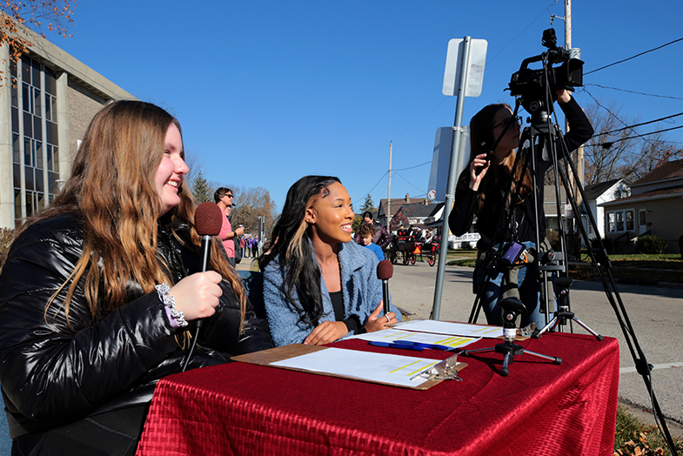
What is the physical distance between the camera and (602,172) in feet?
173

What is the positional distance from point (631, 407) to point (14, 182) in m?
29.1

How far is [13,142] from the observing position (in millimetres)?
26036

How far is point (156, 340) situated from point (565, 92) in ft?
7.70

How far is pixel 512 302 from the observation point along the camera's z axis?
1.53m

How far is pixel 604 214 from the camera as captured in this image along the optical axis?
138 ft

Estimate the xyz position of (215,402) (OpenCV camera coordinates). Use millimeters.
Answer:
(-291, 403, 1166)

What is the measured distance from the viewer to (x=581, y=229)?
94.9 inches

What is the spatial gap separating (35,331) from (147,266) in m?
0.41

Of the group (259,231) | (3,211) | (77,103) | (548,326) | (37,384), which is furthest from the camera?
(77,103)

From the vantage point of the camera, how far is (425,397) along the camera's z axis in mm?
1127

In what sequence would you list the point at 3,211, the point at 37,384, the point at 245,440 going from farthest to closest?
the point at 3,211
the point at 37,384
the point at 245,440

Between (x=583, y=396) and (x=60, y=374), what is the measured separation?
1511mm

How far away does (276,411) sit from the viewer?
3.45 feet

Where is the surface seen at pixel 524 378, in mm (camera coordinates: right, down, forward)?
(472, 388, 1305)

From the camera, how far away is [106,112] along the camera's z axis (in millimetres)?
1851

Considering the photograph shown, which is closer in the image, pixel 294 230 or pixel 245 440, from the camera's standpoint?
pixel 245 440

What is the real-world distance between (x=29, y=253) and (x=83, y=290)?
0.61ft

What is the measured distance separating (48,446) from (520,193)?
7.99ft

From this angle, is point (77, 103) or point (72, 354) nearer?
point (72, 354)

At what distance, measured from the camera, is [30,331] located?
1378 mm

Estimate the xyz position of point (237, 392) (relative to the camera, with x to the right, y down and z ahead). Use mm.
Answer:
(-240, 381, 1172)

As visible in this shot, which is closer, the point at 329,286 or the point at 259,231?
the point at 329,286
